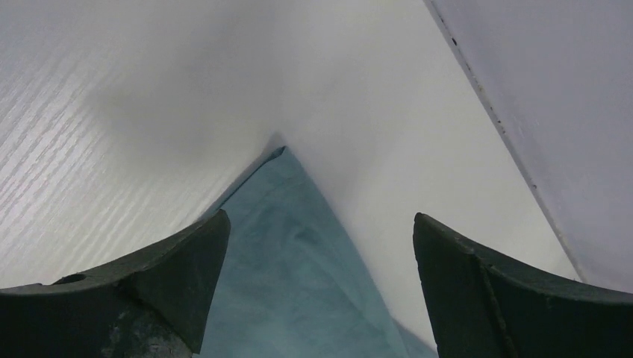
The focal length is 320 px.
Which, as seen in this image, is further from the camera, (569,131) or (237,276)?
(569,131)

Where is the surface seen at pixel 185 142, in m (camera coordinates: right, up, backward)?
(-0.073, 0.021, -0.171)

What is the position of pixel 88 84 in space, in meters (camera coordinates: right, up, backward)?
(-0.106, 0.044, -0.145)

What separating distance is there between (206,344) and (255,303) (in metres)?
0.04

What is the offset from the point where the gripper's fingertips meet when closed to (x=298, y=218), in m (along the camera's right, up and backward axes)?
(-0.015, -0.007, -0.068)

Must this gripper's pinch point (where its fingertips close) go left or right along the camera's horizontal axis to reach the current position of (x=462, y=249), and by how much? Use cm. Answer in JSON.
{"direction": "right", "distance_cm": 4.5}

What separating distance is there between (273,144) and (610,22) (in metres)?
0.19

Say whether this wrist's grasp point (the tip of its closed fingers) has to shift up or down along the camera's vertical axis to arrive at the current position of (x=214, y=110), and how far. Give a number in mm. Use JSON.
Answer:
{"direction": "up", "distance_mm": 56}

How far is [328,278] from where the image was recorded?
0.25 m

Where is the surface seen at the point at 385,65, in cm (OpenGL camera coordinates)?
(4.2, 7.8, -21.5)

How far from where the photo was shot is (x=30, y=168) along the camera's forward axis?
0.14 meters

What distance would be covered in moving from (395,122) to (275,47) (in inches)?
3.98

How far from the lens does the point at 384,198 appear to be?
0.816 ft

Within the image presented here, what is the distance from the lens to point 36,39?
13.3 cm

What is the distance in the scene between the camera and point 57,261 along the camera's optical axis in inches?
6.26

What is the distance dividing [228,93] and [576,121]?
25.2cm

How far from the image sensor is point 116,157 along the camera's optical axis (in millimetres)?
158

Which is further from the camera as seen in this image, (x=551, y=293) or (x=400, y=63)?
(x=400, y=63)

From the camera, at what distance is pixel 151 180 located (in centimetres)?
16.8

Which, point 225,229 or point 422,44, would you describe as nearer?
point 225,229

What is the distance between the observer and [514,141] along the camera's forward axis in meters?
0.31

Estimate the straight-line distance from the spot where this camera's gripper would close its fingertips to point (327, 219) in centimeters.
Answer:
8.0

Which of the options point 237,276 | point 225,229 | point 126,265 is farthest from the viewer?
point 237,276

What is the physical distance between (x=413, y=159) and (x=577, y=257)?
0.38m

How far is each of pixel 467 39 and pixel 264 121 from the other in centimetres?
16.6

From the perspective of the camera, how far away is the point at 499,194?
319 millimetres

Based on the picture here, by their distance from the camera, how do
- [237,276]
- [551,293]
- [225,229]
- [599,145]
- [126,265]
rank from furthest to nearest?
[599,145], [237,276], [225,229], [126,265], [551,293]
